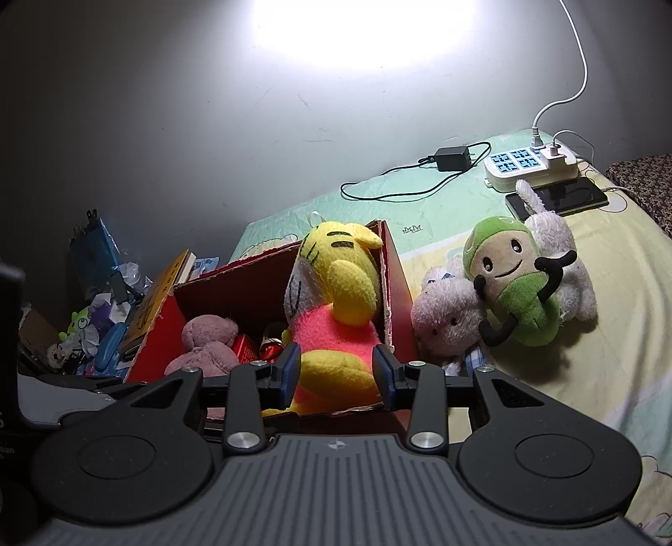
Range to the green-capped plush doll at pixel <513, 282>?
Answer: About 0.241 meters.
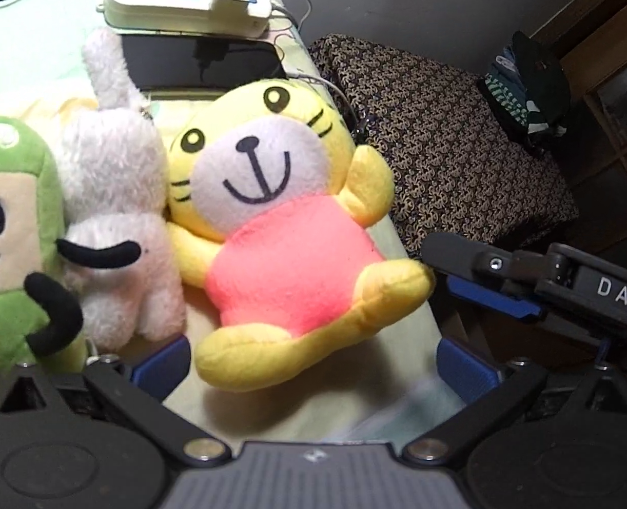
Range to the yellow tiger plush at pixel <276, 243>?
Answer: About 0.193 meters.
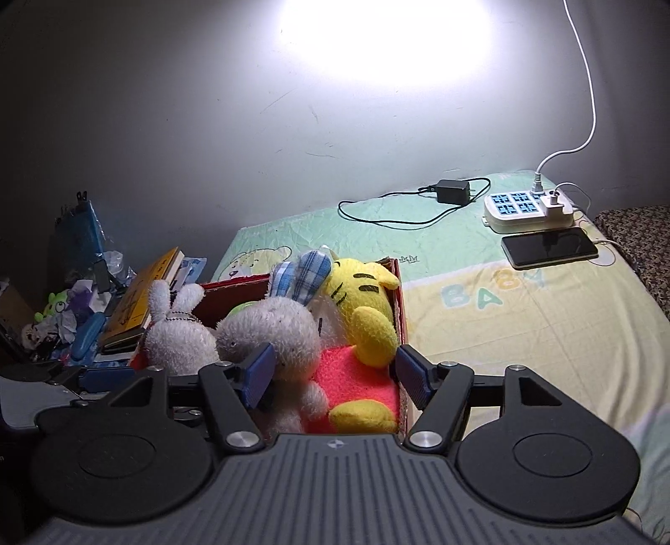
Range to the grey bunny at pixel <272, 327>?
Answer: About 0.203 meters.
